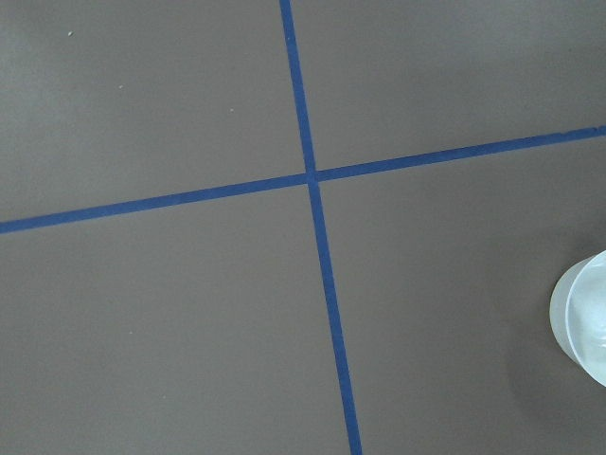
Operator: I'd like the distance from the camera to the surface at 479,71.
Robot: 40.5 centimetres
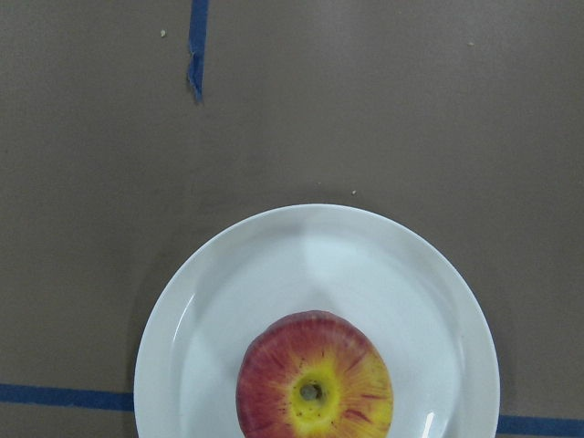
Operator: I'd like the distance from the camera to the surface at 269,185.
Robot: 24.2 centimetres
